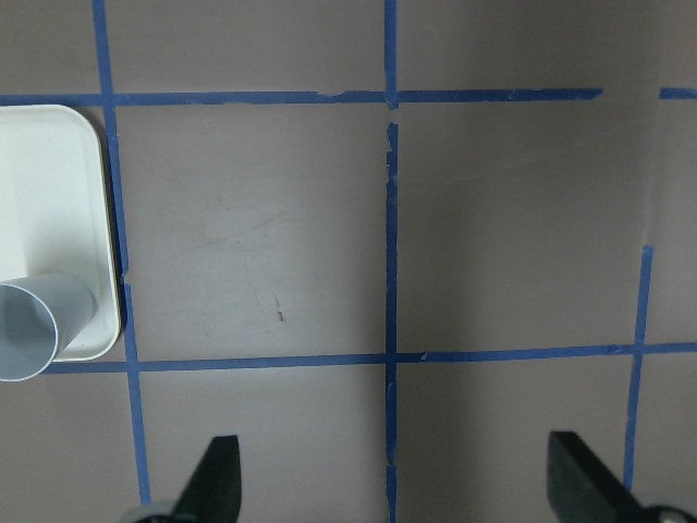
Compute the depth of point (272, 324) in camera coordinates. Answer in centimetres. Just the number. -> 46.8
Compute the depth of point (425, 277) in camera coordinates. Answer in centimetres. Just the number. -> 46.7
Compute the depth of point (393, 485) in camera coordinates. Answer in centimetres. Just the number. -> 50.6
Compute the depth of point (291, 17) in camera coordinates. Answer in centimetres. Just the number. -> 41.9
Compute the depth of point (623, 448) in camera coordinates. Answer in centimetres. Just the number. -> 51.0
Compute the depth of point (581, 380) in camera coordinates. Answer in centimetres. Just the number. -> 49.4
